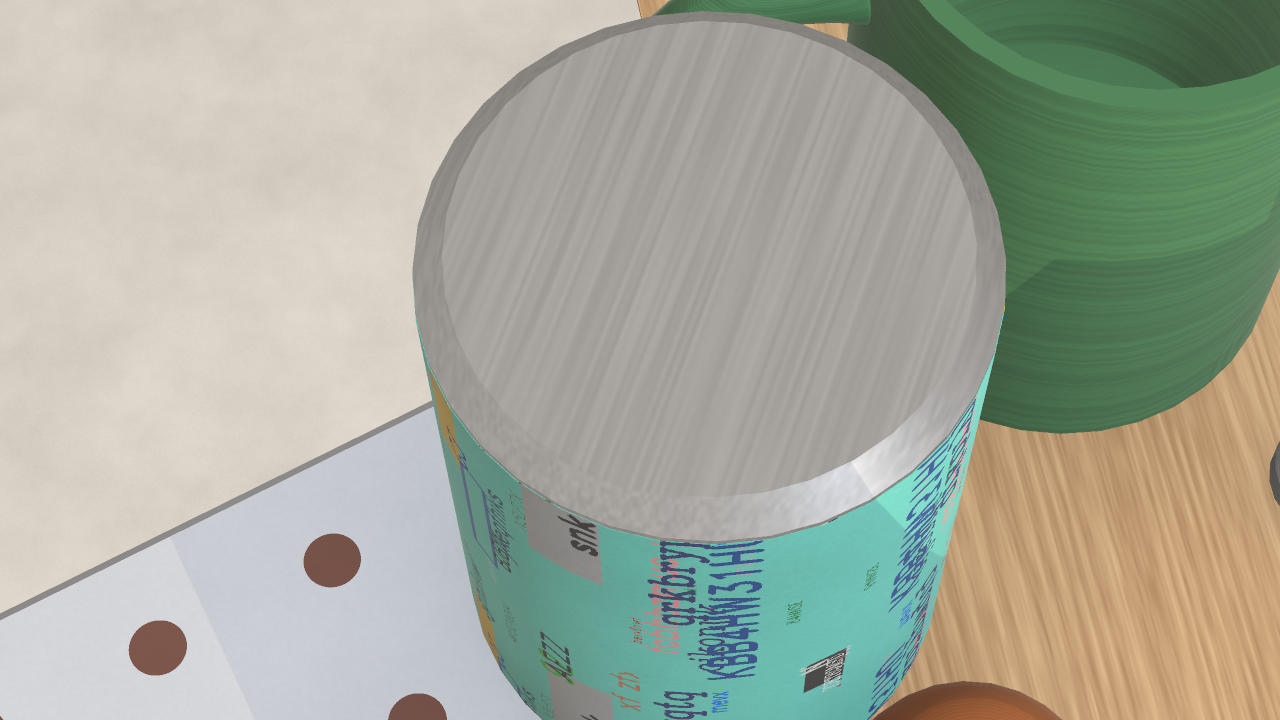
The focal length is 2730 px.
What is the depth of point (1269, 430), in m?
0.444
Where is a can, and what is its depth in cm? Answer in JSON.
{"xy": [707, 367], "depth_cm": 32.9}
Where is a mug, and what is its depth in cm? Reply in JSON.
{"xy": [1100, 181], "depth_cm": 36.8}
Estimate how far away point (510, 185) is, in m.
0.340
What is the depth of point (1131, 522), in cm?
43.8
